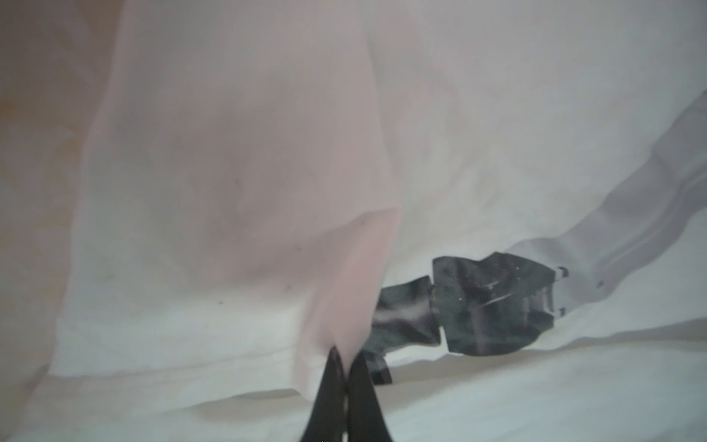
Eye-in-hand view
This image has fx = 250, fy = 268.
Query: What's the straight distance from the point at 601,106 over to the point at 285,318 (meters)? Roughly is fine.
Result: 0.15 m
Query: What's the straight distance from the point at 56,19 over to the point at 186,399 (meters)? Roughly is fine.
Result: 0.16 m
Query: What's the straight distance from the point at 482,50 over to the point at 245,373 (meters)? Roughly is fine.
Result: 0.17 m
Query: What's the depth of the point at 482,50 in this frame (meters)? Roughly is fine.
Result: 0.08 m
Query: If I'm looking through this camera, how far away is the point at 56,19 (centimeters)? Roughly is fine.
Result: 8 cm
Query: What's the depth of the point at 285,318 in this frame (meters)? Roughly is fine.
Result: 0.12 m
